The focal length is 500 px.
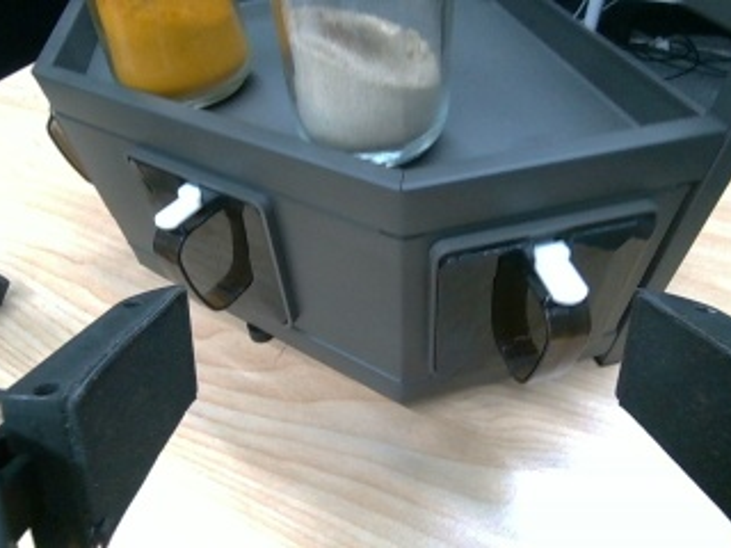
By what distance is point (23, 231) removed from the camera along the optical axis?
1.089 ft

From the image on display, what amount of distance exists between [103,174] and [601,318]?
0.23 metres

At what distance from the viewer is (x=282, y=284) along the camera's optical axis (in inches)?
7.90

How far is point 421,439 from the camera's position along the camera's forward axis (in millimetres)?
210

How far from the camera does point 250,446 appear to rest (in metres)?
0.21

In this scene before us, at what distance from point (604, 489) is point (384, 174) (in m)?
0.15

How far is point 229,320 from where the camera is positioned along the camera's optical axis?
263 mm

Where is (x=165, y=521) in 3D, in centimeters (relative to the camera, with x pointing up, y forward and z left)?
(-9.8, 19.5, 7.9)

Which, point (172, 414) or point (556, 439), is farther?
point (556, 439)

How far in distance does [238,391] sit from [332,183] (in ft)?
0.42

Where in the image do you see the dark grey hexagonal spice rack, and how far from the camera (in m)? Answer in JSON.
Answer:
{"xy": [382, 245], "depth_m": 0.154}

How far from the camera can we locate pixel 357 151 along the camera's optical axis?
15.9cm

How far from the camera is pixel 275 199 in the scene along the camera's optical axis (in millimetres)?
172

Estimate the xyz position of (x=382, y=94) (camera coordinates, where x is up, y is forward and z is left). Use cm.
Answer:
(5.3, 14.6, -0.5)

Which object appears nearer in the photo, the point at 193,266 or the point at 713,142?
the point at 713,142

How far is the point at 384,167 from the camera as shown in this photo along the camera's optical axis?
14.3 centimetres

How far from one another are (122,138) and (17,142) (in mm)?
296
